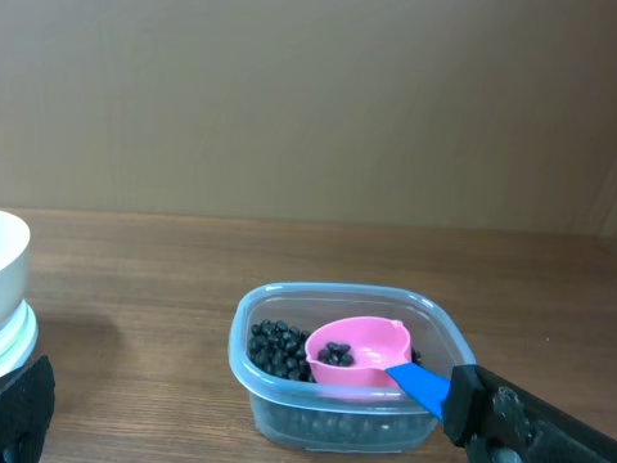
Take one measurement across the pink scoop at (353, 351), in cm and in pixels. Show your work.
True size ≈ 7.5 cm
Opposite edges: (306, 351), (410, 351)
Size in the image = 410 - 306 = 104 px
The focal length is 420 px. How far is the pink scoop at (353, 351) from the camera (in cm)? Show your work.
Depth = focal length * true size / size in the image = 420 * 7.5 / 104 = 30.3 cm
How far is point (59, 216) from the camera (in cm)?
61.5
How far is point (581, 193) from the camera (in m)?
0.608
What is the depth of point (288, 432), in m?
0.276
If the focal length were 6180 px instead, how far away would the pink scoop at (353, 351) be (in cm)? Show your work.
Depth = focal length * true size / size in the image = 6180 * 7.5 / 104 = 445.7 cm
